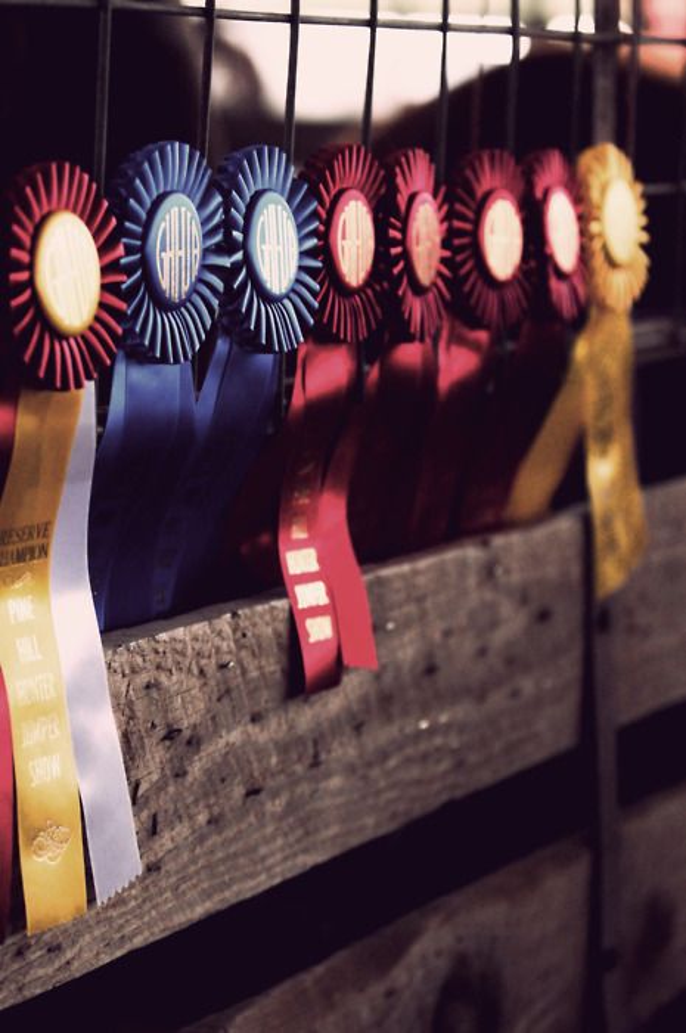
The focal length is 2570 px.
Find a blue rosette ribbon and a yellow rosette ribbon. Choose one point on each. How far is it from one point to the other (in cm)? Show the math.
Blue rosette ribbon: pixel (152, 366), depth ≈ 114.8 cm
Yellow rosette ribbon: pixel (612, 360), depth ≈ 151.3 cm
Gap in the image plane ≈ 24.5 cm
Depth gap = 151.3 - 114.8 = 36.5 cm
Total distance = √(gap in the image plane² + depth gap²) = √(24.5² + 36.5²) = 44.0 cm
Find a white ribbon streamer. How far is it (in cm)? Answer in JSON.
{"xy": [90, 676], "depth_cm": 113.8}
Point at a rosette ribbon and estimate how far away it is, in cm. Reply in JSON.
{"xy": [328, 415], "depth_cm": 126.9}
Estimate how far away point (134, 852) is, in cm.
116.2
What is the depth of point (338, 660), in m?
1.300
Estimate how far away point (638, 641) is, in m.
1.616
